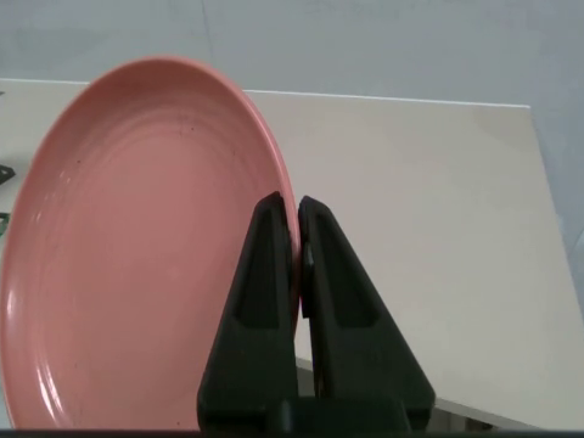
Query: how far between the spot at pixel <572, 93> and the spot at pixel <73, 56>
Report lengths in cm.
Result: 110.2
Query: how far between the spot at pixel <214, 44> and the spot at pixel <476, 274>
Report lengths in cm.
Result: 70.2
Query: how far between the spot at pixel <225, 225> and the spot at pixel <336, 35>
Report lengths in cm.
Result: 71.4
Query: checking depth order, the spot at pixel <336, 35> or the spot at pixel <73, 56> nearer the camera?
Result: spot at pixel <336, 35>
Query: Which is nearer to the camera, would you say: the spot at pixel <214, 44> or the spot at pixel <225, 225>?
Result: spot at pixel <225, 225>
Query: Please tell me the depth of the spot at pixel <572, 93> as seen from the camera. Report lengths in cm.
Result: 69.7
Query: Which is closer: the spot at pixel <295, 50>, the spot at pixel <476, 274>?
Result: spot at pixel <476, 274>
